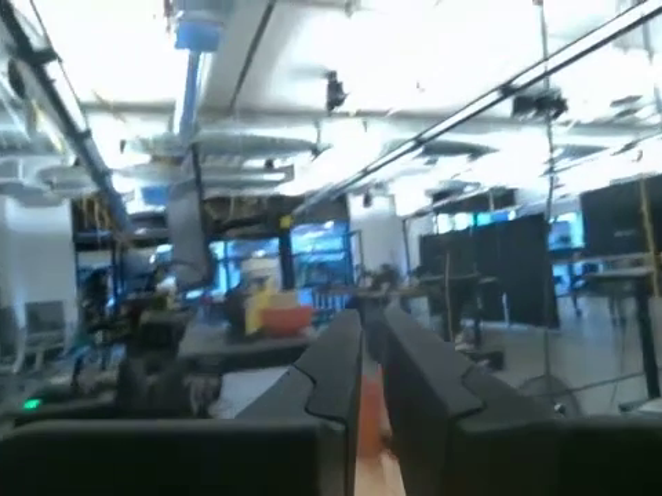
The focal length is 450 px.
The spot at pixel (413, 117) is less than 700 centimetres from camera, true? Yes.
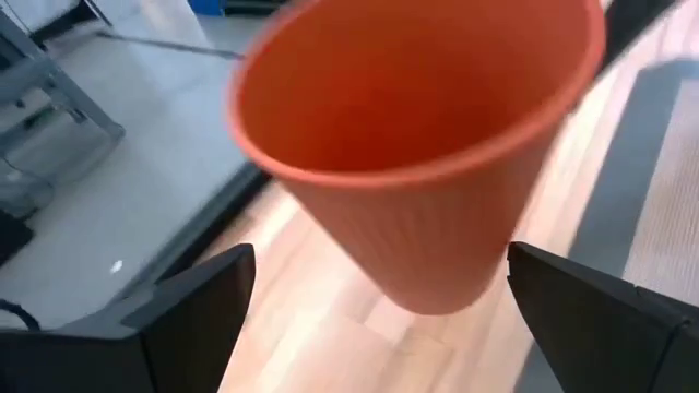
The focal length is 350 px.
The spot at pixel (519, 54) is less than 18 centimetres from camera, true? Yes.
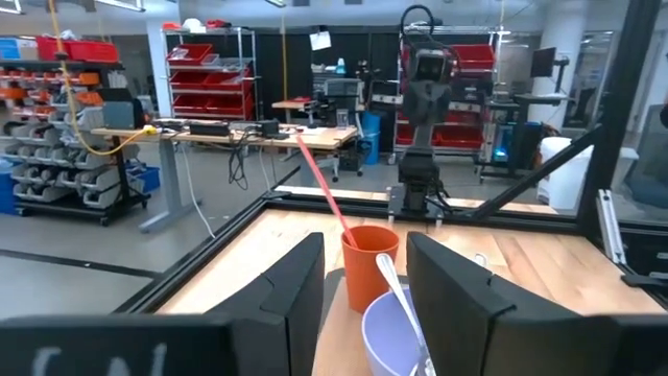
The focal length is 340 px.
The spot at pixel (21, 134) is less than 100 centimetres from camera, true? No.
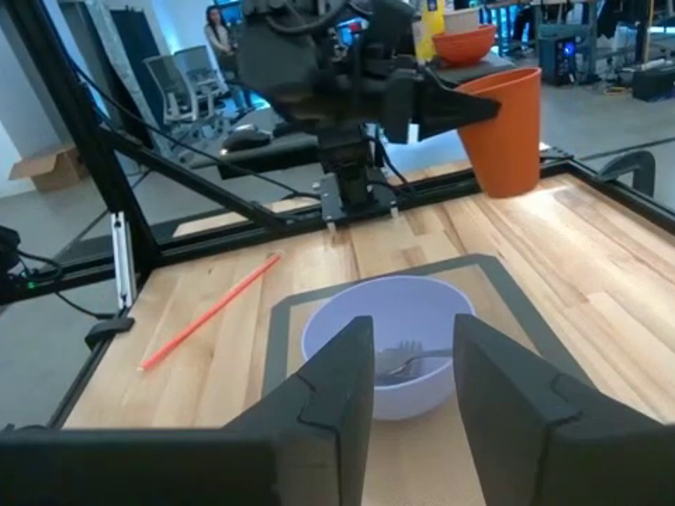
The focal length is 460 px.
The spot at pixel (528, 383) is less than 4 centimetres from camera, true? No.
